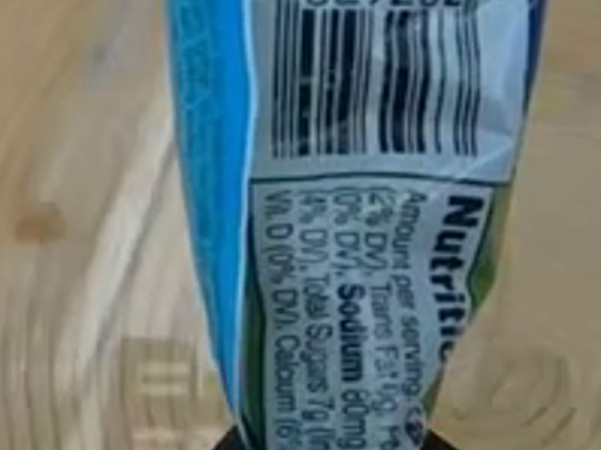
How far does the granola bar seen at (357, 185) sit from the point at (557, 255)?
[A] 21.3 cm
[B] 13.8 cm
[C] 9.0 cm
B

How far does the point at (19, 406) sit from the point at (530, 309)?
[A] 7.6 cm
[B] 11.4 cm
B

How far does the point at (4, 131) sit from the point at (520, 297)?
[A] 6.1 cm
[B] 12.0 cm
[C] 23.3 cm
B

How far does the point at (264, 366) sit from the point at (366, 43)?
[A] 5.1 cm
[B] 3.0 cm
B

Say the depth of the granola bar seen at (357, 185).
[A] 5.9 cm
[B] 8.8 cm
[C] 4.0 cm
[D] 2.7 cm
B

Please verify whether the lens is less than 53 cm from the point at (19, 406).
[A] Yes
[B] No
A

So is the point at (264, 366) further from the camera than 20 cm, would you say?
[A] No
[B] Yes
A

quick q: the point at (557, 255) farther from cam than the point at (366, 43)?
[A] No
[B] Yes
B

